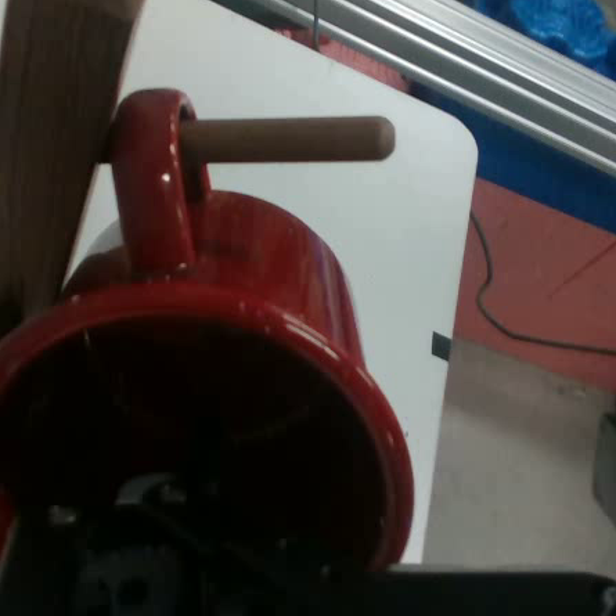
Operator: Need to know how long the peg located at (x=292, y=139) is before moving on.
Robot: Approx. 45 millimetres
